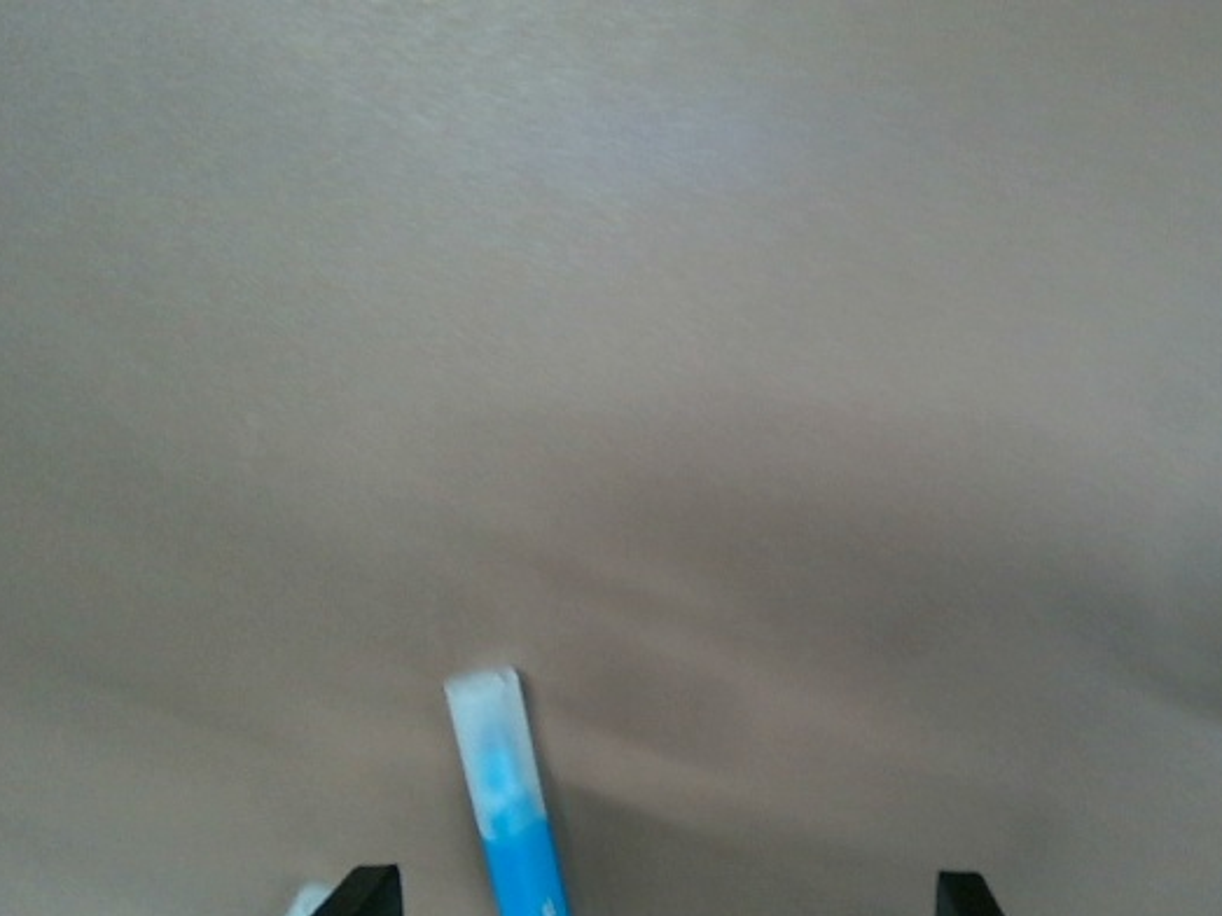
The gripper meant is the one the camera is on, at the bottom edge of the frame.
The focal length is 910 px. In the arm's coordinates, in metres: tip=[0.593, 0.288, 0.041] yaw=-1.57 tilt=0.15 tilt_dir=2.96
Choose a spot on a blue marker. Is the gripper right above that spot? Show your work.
Blue marker: pixel (487, 702)
Where the gripper would land: (694, 782)
Offset right in the picture ≈ -0.044 m
Offset up in the picture ≈ 0.022 m
Picture right, in the arm's axes = (cos(yaw), sin(yaw)) = (cos(-1.57), sin(-1.57)) = (0.001, -1.000)
Picture up, in the arm's axes = (-sin(yaw), cos(yaw)) = (1.000, 0.001)
Move = offset right × picture right + offset up × picture up = -0.044 × (0.001, -1.000) + 0.022 × (1.000, 0.001) = (0.022, 0.044) m
New position = tip + move = (0.593, 0.288) + (0.022, 0.044) = (0.615, 0.332) m
Length of the move = √(0.022² + 0.044²) = 0.049 m
Lined up (within 0.02 m)? 0.049 ≥ 0.02, so no
